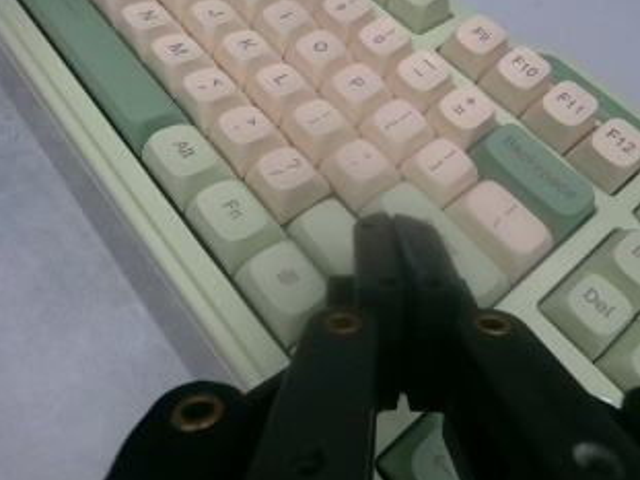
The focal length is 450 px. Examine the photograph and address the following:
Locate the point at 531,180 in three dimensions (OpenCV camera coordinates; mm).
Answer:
(59, -17, 121)

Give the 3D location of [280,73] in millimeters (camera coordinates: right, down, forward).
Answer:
(-12, -52, 139)

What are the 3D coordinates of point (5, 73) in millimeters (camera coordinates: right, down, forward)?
(-114, -61, 171)

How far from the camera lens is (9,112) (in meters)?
0.162

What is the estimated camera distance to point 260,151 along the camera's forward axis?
0.412 feet

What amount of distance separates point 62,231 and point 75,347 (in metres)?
0.037

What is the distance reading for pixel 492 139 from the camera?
127 mm

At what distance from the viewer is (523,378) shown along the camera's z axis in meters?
0.059

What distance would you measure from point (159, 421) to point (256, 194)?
0.073 m

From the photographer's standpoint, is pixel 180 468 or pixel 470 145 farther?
pixel 470 145

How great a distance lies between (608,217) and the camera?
124mm

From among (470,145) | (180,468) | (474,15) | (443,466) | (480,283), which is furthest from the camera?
(474,15)

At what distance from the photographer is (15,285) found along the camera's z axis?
131mm

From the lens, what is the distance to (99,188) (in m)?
0.140

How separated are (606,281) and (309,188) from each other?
0.263 ft

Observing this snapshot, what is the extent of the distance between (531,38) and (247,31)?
0.147 meters

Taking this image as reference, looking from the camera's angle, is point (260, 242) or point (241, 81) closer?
point (260, 242)

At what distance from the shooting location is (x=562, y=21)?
222 mm

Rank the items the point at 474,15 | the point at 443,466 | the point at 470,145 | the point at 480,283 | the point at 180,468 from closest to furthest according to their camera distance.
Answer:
1. the point at 180,468
2. the point at 443,466
3. the point at 480,283
4. the point at 470,145
5. the point at 474,15

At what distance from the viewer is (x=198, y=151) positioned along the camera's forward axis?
124mm

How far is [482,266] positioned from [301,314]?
47mm

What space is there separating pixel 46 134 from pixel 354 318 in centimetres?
14.0

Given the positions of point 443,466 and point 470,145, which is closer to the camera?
point 443,466
